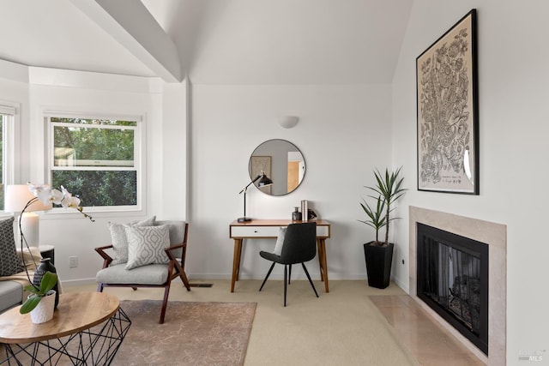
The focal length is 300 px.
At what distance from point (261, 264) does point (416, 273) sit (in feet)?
5.86

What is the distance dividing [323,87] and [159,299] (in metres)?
3.10

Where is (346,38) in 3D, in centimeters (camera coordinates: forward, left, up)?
(347, -82, 165)

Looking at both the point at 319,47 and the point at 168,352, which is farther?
the point at 319,47

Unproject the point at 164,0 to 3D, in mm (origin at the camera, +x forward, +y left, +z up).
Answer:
(3193, 1155, 1914)

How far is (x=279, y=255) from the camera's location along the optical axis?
3.13 metres

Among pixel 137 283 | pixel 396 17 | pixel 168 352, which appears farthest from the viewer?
pixel 396 17

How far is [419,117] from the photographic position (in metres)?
3.01

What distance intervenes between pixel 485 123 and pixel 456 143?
0.31 metres

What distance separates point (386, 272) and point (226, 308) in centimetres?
180

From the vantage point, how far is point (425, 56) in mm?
2846

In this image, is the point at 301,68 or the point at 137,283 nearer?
the point at 137,283

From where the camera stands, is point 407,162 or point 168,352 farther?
point 407,162

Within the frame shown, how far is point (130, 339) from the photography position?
2.35 m

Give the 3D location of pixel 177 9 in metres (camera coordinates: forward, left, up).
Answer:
(3.27, 1.04, 1.87)

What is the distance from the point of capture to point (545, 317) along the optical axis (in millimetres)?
1621

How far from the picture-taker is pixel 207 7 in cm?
324

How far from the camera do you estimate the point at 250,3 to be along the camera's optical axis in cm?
322

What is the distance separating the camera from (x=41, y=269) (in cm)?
177

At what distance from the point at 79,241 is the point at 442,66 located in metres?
4.23

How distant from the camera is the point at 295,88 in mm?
3854

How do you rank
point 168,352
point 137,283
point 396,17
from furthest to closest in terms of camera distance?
point 396,17 > point 137,283 > point 168,352

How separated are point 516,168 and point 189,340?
2.52 m
